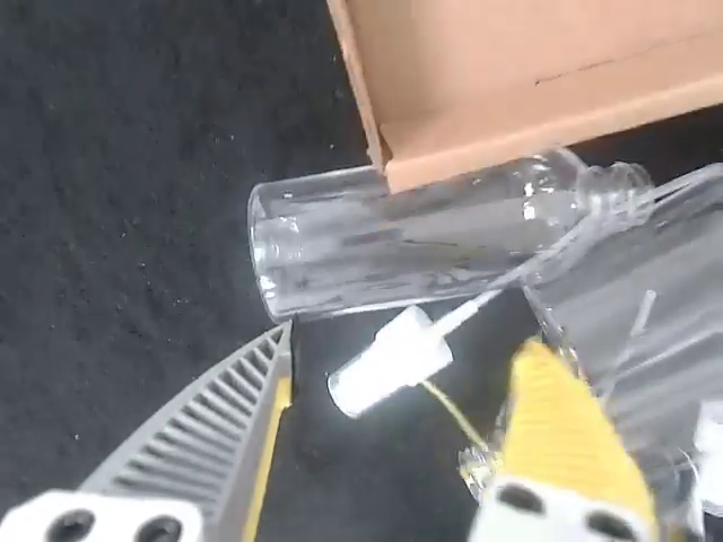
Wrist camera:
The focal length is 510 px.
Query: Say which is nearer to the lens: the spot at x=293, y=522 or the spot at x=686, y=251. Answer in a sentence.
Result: Of the spot at x=293, y=522 and the spot at x=686, y=251, the shallower in depth is the spot at x=686, y=251.
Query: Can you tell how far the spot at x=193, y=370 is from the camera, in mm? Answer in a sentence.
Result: The z-distance from the camera to the spot at x=193, y=370 is 198 mm.
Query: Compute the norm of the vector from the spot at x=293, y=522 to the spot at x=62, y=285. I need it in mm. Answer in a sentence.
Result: A straight line from the spot at x=293, y=522 to the spot at x=62, y=285 would be 135 mm long.
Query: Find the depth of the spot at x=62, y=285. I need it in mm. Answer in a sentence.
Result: The spot at x=62, y=285 sits 186 mm from the camera.
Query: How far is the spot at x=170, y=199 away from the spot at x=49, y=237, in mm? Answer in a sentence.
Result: distance from the spot at x=170, y=199 to the spot at x=49, y=237 is roughly 46 mm
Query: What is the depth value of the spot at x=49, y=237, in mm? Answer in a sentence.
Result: Measured from the camera, the spot at x=49, y=237 is 181 mm away.
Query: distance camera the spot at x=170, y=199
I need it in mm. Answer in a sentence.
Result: The distance from the camera to the spot at x=170, y=199 is 175 mm.
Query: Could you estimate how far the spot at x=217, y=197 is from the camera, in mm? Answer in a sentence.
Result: The spot at x=217, y=197 appears at a camera distance of 174 mm.
